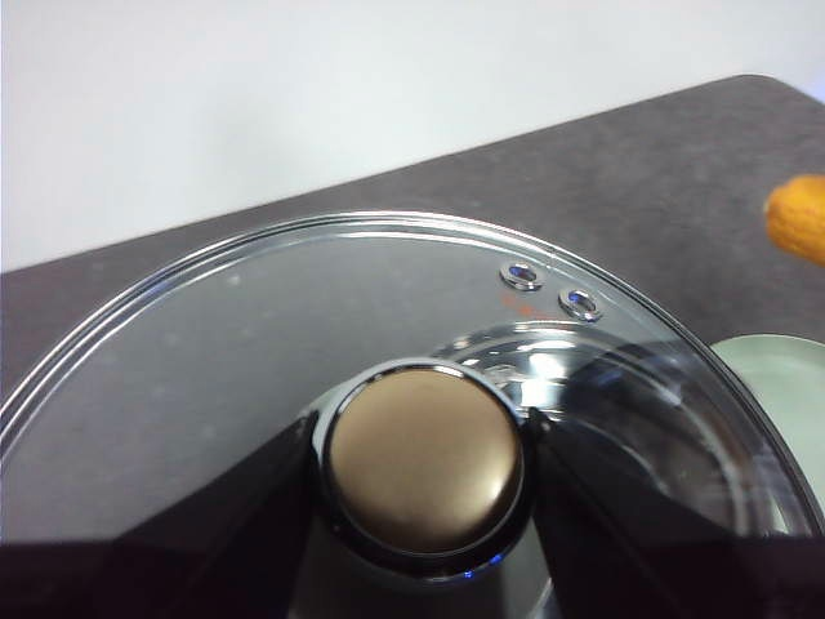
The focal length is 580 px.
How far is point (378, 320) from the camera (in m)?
0.176
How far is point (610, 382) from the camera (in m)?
0.170
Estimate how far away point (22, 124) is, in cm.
60.8
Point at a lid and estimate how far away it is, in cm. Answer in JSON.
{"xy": [213, 353], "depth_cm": 16.6}
